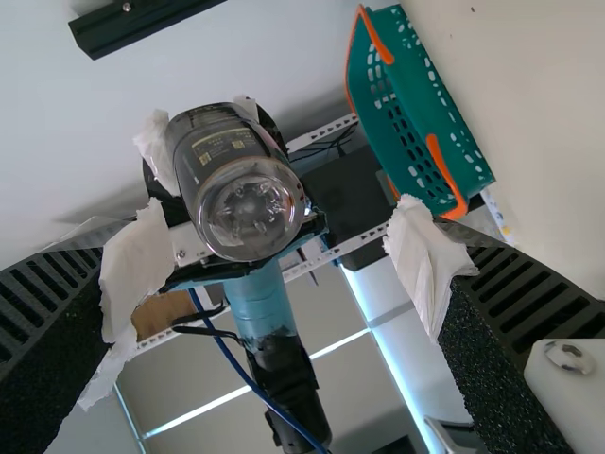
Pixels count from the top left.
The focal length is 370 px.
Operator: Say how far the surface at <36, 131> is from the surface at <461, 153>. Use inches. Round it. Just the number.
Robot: 31
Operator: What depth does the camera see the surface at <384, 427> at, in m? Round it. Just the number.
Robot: 2.35
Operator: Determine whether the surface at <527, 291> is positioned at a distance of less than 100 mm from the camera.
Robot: Yes.
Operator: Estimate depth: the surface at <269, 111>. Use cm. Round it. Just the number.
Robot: 112
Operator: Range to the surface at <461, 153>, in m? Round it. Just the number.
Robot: 0.56
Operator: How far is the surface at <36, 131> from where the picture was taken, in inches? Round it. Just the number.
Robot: 29
